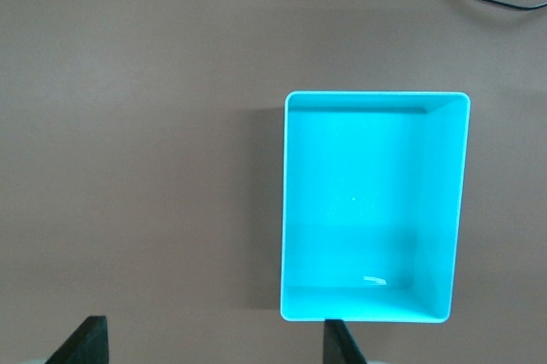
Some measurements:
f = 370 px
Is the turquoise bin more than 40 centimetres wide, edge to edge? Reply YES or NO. NO
